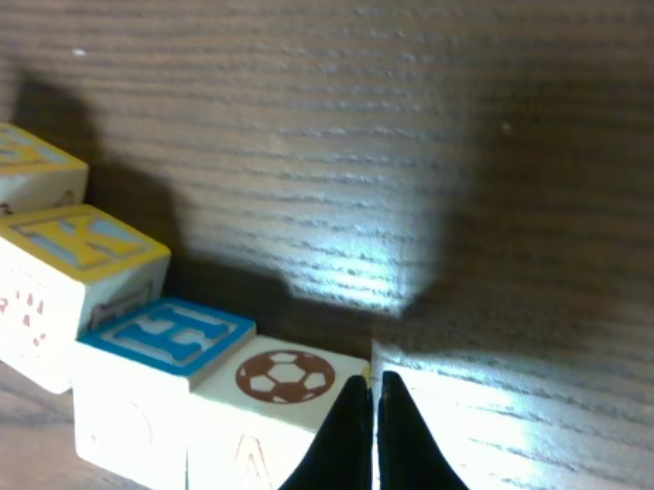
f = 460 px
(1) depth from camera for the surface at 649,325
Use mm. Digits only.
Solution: 86
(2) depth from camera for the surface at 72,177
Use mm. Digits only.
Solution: 124
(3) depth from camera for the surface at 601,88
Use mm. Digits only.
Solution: 80
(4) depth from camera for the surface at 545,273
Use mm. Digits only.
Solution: 91
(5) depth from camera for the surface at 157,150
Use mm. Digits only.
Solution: 119
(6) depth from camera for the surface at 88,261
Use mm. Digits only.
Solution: 108
